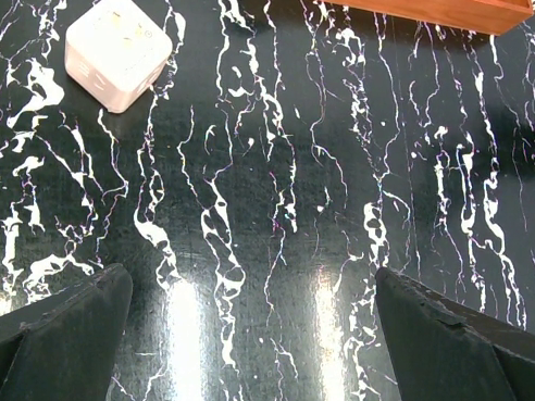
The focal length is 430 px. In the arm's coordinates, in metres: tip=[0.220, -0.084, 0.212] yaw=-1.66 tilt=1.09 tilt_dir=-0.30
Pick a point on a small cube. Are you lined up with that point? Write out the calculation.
Small cube: pixel (117, 50)
Where the gripper would land if lowered straight down: (160, 284)
Gap right in the picture ~ -0.048 m
Gap up in the picture ~ 0.156 m
Picture right, in the arm's axes = (cos(yaw), sin(yaw)) = (cos(-1.66), sin(-1.66)) = (-0.089, -0.996)
Picture up, in the arm's axes = (-sin(yaw), cos(yaw)) = (0.996, -0.089)
Move = gap right * picture right + gap up * picture up = -0.048 * (-0.089, -0.996) + 0.156 * (0.996, -0.089) = (0.160, 0.034) m
Target = tip + move = (0.220, -0.084) + (0.160, 0.034) = (0.380, -0.050) m
Length of the move = sqrt(0.160**2 + 0.034**2) = 0.164 m
Lined up (within 0.02 m)? 0.164 >= 0.02, so no
